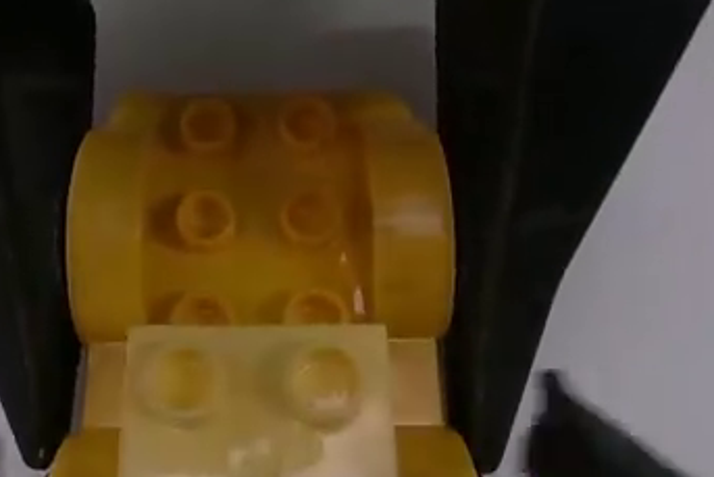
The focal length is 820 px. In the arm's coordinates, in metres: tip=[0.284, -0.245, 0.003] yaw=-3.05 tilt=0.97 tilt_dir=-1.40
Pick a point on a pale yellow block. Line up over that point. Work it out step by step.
Pale yellow block: at (263, 469)
Where the gripper would land: (253, 438)
Offset right in the image ≈ 0.002 m
Offset up in the image ≈ -0.004 m
Image right, in the arm's axes = (cos(yaw), sin(yaw)) = (cos(-3.05), sin(-3.05)) = (-0.996, -0.091)
Image up, in the arm's axes = (-sin(yaw), cos(yaw)) = (0.091, -0.996)
Move = offset right × image right + offset up × image up = 0.002 × (-0.996, -0.091) + (-0.004) × (0.091, -0.996) = (-0.002, 0.004) m
Target = tip + move = (0.284, -0.245) + (-0.002, 0.004) = (0.282, -0.241) m
Distance to move = √((-0.002)² + 0.004²) = 0.004 m
Lined up already (within 0.02 m)? 0.004 < 0.02, so yes
